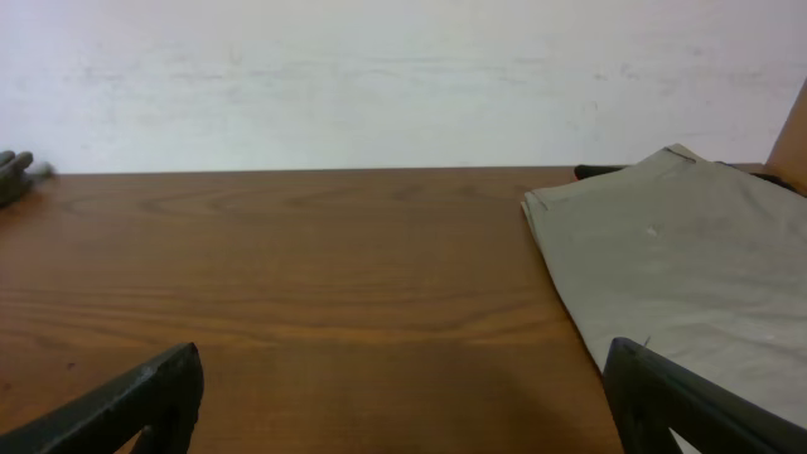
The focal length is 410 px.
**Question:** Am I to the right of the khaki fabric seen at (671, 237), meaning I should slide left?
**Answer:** no

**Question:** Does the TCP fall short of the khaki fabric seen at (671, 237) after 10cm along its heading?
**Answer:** yes

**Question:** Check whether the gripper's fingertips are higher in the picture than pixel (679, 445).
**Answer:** yes

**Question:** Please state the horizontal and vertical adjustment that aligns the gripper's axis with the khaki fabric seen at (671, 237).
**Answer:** 26.4cm to the right / 10.5cm down

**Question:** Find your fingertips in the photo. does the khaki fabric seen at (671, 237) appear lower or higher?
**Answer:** higher

